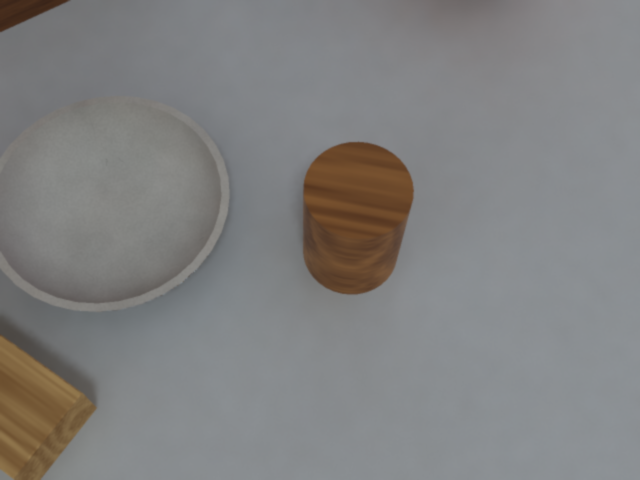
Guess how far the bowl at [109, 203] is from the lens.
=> 31.2cm
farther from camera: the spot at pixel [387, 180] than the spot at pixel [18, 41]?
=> No
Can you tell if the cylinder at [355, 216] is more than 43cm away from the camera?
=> No
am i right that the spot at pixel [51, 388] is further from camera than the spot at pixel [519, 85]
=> No
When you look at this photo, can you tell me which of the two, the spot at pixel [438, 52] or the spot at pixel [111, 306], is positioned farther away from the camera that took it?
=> The spot at pixel [438, 52]
